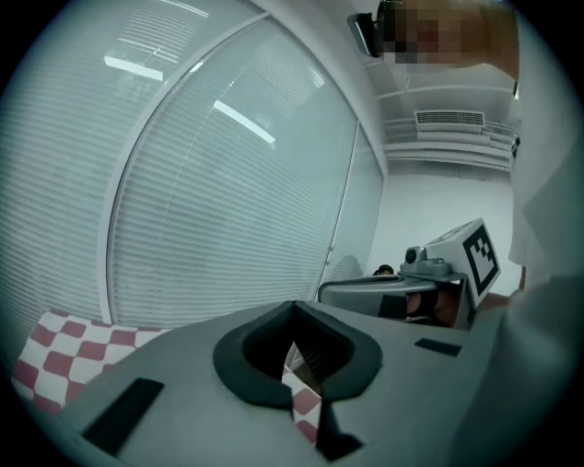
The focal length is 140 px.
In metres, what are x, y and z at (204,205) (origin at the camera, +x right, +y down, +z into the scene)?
(-0.289, -0.091, 0.408)

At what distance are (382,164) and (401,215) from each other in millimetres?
709

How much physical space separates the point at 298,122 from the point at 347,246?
3.167 feet

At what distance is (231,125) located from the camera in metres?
0.402

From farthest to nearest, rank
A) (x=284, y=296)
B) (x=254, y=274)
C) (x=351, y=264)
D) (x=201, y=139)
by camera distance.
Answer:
1. (x=351, y=264)
2. (x=284, y=296)
3. (x=254, y=274)
4. (x=201, y=139)

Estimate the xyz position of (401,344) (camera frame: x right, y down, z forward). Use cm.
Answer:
(4.9, 5.1, 4.3)

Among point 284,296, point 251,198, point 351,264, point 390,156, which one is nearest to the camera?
point 251,198

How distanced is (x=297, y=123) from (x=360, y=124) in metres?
0.907

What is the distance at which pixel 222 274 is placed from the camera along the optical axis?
19.02 inches

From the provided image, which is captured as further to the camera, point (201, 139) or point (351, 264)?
point (351, 264)

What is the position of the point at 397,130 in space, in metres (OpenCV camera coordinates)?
(1.543, -1.512, 1.457)

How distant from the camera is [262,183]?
53.8 cm

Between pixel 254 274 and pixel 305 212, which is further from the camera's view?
pixel 305 212

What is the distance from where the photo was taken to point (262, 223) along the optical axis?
568 millimetres

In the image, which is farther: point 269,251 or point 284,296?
point 284,296

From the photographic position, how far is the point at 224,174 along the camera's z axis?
43.1cm

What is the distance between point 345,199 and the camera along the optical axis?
98.9 cm

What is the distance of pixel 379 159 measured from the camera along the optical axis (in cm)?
138.6

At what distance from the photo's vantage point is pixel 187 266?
15.57 inches

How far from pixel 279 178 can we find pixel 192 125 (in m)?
0.388

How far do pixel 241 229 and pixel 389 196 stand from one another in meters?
1.974

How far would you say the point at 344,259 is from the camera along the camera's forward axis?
1.121 m

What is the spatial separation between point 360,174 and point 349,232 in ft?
1.766
